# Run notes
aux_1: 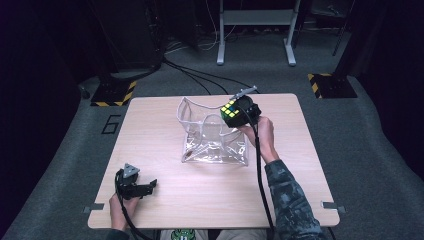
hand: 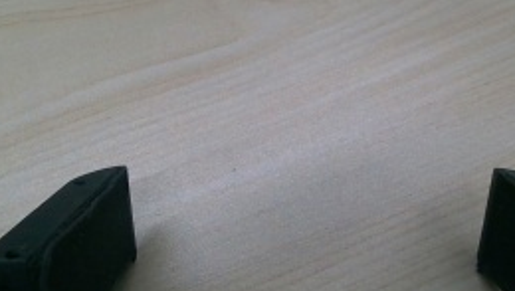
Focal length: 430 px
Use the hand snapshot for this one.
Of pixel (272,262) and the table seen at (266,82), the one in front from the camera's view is pixel (272,262).
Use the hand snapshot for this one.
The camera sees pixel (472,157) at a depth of 0.12 m.
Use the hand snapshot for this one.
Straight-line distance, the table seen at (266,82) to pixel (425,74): 0.05 m.
